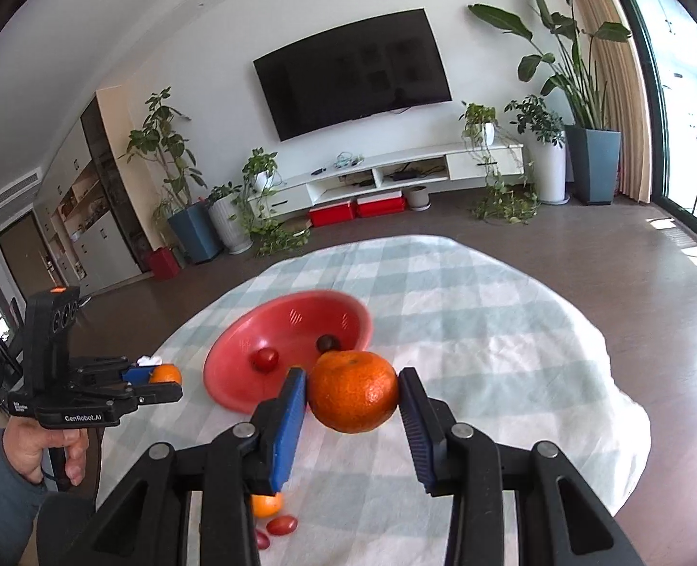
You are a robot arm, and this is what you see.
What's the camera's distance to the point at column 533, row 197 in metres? The point at column 533, row 197 is at a depth of 1.63 meters.
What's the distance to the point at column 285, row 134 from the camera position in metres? The point at column 285, row 134 has a depth from the camera of 2.12 meters.
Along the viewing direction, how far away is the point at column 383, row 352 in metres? In this image, the depth of the point at column 383, row 352 is roughly 0.33 meters.
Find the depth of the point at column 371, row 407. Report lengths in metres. The depth of the point at column 371, row 407 is 0.10 meters.
